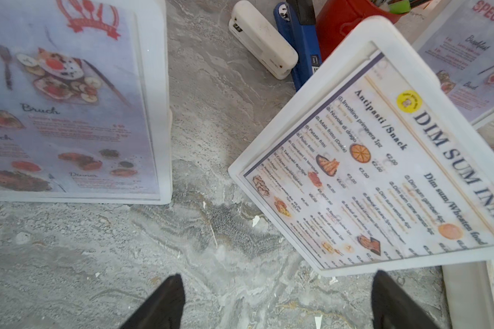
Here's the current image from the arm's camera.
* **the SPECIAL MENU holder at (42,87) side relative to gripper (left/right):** left
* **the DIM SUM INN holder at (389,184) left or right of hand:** right
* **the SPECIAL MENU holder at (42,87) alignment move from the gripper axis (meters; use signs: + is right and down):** (-0.120, -0.054)
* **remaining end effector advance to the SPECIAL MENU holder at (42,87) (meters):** 0.063
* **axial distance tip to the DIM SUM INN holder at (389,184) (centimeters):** 8.4
